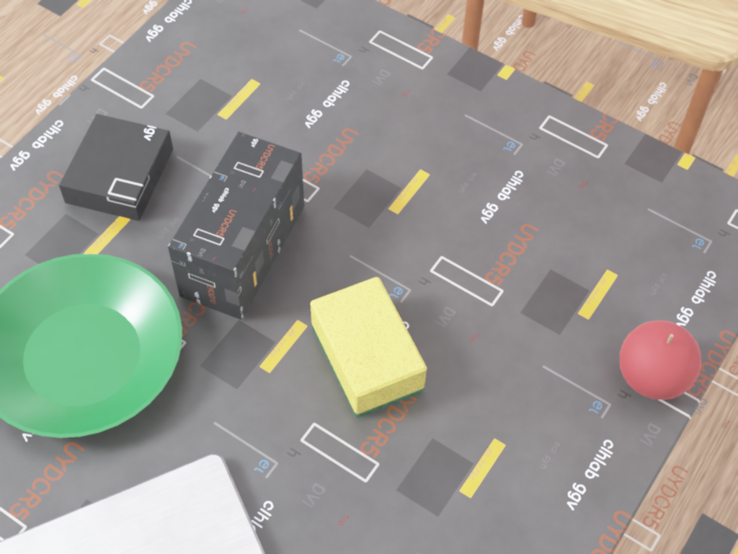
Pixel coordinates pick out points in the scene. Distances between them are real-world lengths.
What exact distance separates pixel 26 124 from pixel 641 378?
1.625 m

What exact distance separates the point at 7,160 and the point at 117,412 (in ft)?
0.924

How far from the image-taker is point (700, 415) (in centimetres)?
190.9

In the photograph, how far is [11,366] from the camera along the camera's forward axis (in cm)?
90.8

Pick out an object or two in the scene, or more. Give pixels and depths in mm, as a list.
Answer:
- box [117,166]: 989 mm
- plate [83,344]: 924 mm

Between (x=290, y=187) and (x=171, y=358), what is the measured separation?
16.6 centimetres

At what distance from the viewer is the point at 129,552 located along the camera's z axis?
2.712 feet

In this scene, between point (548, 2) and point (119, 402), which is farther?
point (548, 2)

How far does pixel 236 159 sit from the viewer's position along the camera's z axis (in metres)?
0.934

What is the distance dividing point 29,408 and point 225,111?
0.328 m

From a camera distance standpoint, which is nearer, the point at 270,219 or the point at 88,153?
the point at 270,219

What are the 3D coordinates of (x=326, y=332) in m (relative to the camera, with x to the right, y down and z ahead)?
(-0.032, 0.042, 0.893)

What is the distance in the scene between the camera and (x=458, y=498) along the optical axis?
0.865m

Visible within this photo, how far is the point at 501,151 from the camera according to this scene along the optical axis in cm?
103.8

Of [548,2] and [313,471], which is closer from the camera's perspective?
[313,471]

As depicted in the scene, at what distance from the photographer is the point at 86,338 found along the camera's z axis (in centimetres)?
92.7

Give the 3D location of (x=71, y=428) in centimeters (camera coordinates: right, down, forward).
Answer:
(-22.0, 11.2, 86.7)

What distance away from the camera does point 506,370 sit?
0.922 m
